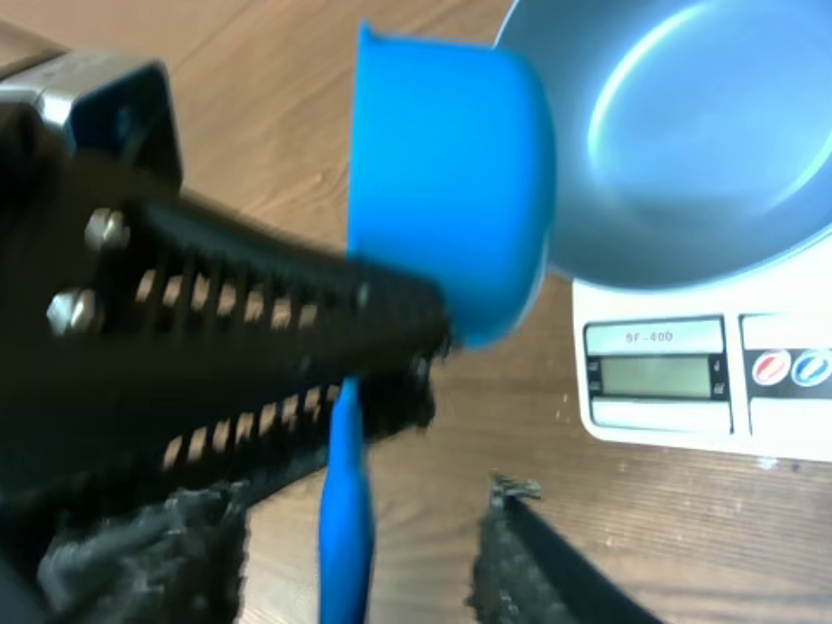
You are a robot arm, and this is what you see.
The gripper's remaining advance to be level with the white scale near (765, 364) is 0.14 m.
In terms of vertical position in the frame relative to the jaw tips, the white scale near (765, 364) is further up.
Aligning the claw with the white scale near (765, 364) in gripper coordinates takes 0.17 m right and 0.05 m down.
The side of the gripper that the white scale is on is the right.
